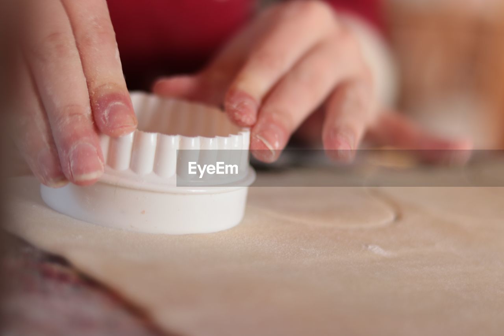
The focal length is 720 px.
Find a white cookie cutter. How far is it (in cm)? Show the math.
Location: (156, 174)
Endpoints: (51, 207), (248, 145)
Apparent span = √((248 − 51)² + (207 − 145)²) = 207 px
Actual span ≈ 7.0 cm
Depth = focal length × actual span ÷ apparent span = 720 × 7.0 ÷ 207 = 24.3 cm
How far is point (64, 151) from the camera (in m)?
0.23
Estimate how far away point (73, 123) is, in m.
0.23
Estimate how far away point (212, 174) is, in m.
0.25
